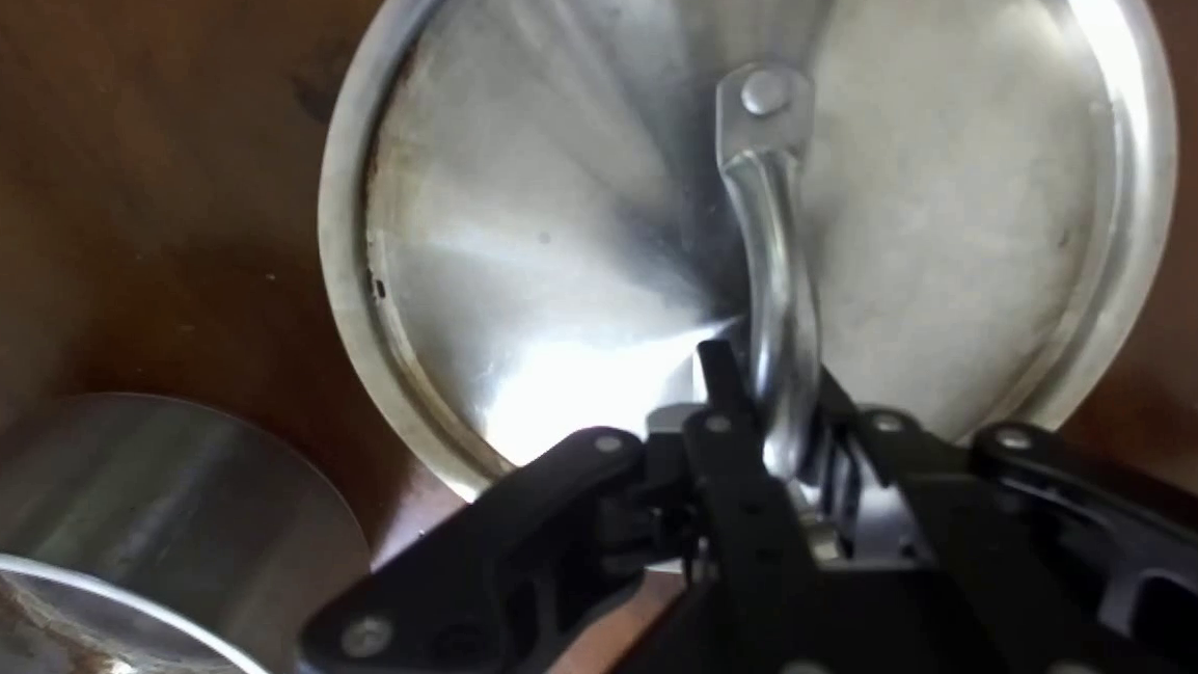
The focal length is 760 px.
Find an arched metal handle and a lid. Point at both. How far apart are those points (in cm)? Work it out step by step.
Arched metal handle: pixel (765, 93), depth ≈ 18.5 cm
Lid: pixel (535, 249), depth ≈ 20.2 cm
Offset across the image ≈ 6.8 cm
Depth offset = 20.2 − 18.5 = 1.7 cm
Straight-line distance = √(offset across the image² + depth offset²) = √(6.8² + 1.7²) = 7.0 cm
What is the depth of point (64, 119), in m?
0.200
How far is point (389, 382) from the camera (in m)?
0.203
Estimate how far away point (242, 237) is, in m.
0.217
